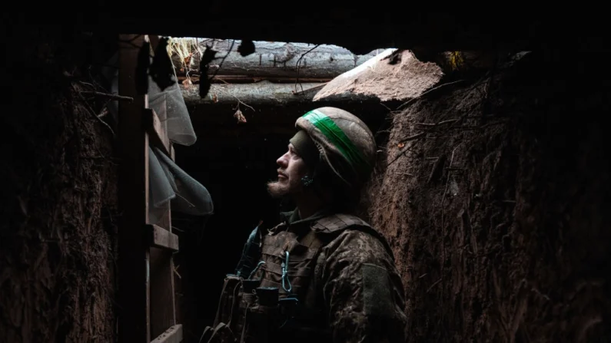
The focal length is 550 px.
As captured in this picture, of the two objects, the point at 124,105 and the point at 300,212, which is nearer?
the point at 124,105

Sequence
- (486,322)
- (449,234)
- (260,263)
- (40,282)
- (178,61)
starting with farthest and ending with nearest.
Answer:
(178,61) > (260,263) > (449,234) > (486,322) > (40,282)

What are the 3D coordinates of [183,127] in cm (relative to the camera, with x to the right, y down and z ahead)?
(-72, -26, 322)

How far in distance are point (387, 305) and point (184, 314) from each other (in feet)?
13.7

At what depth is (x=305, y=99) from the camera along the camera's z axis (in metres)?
3.69

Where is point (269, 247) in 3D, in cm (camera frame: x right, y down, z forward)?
(-19, 40, 288)

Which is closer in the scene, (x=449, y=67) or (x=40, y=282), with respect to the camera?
(x=40, y=282)

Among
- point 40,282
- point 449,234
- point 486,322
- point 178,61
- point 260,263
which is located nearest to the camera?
point 40,282

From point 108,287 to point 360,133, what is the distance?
1.46 m

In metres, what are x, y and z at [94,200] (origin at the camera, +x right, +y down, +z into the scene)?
(-0.81, 0.11, 2.10)

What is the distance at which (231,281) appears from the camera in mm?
2816

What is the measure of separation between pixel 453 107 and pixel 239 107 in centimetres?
168

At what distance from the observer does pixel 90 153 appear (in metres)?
2.06

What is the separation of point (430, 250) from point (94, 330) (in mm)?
1498

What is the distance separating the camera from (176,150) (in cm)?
509

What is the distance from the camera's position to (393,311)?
232 cm

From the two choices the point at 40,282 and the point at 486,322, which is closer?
the point at 40,282

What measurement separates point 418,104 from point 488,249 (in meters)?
1.29

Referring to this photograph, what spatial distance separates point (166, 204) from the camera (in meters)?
2.81

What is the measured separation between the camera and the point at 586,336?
1.34 metres

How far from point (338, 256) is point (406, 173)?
2.57ft

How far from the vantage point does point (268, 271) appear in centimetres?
272

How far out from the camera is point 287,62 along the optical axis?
378cm
